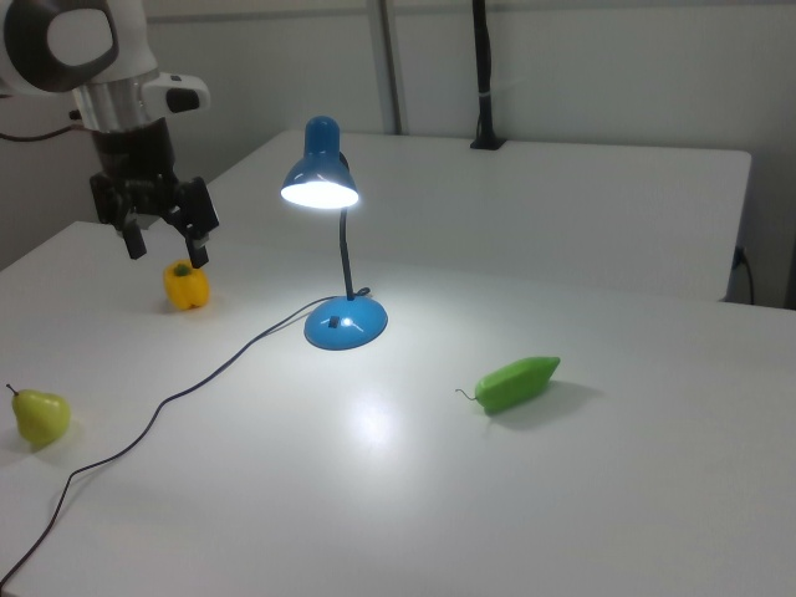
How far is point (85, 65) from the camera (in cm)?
67.1
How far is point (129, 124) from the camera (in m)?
0.76
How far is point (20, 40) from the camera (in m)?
0.63
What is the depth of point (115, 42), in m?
0.70
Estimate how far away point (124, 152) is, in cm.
77.4
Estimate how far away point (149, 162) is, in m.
0.79
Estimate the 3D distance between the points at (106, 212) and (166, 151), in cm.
12.3
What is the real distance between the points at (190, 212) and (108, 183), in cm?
12.0
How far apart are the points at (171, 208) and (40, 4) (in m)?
0.25
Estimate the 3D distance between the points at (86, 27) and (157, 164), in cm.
16.2
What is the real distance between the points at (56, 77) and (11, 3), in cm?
6.6
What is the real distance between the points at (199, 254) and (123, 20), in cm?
25.1
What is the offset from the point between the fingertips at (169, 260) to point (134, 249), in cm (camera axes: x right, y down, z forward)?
-4.3, -1.4, 0.8
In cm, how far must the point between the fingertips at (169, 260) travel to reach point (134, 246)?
4.7
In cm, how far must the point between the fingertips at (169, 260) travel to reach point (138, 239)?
4.9
